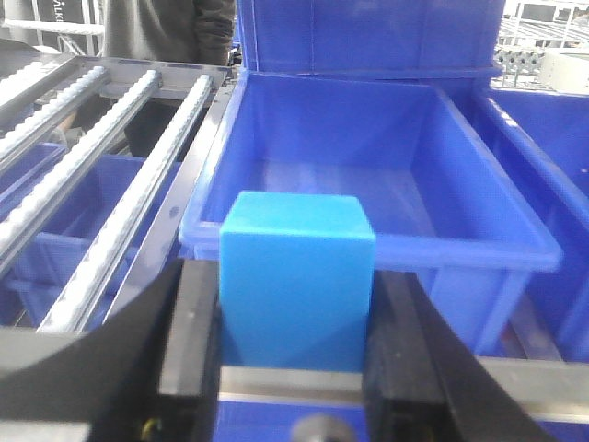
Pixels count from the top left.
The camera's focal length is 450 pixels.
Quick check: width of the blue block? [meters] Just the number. 0.033
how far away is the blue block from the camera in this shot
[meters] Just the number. 0.099
